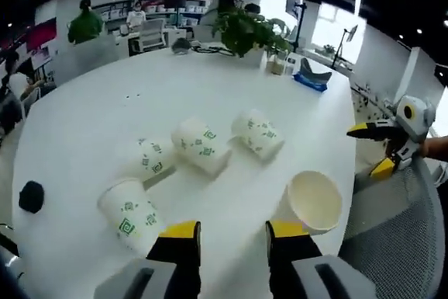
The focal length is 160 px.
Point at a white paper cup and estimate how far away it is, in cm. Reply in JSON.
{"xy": [251, 126], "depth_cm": 27.6}
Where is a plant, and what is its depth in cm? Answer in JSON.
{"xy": [244, 30], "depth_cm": 55.9}
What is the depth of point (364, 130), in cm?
24.3
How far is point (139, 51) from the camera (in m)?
2.090
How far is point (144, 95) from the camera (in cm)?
41.7
